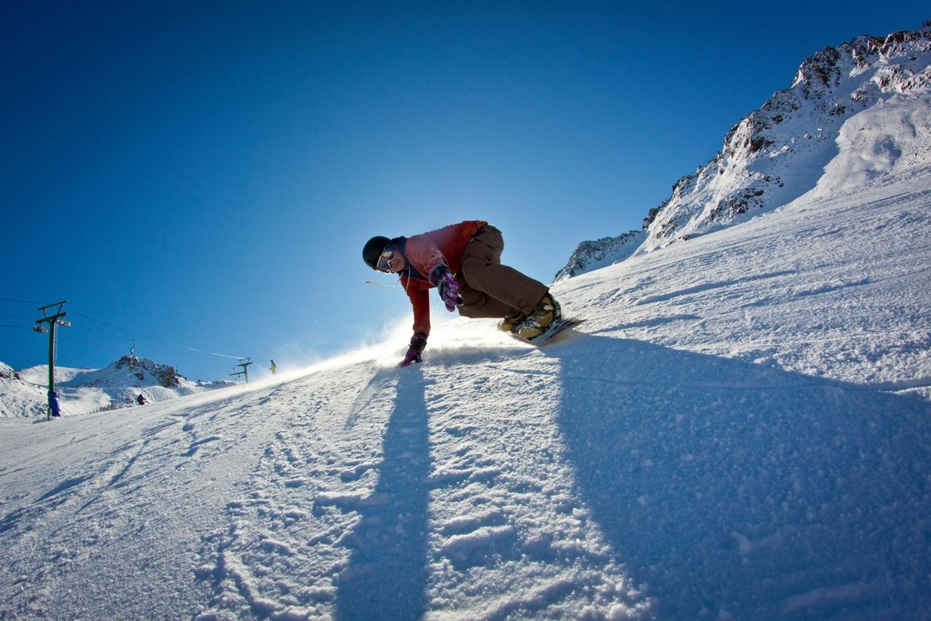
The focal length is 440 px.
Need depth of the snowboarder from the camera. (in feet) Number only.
9.6

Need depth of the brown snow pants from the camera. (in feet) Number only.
8.7

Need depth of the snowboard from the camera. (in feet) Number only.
8.2

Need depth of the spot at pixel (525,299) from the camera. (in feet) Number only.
8.5

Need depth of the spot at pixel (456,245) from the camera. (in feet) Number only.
9.4

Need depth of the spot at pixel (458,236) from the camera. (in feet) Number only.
9.5

